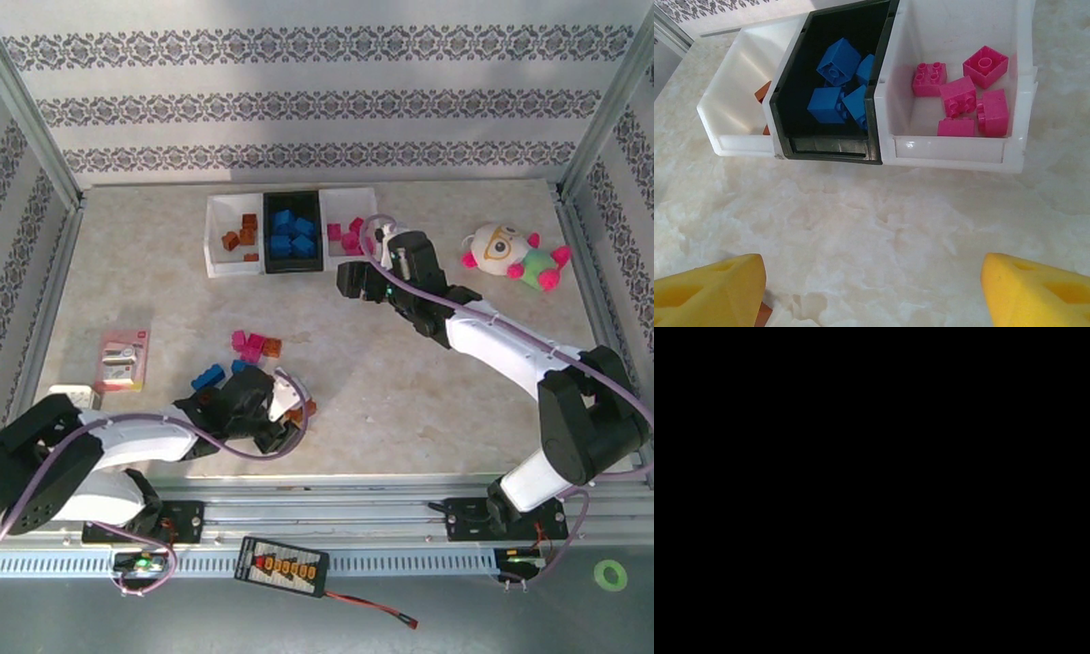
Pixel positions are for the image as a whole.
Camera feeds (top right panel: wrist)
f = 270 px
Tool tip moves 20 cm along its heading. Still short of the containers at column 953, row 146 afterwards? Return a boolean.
false
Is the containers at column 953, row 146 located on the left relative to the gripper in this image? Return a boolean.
false
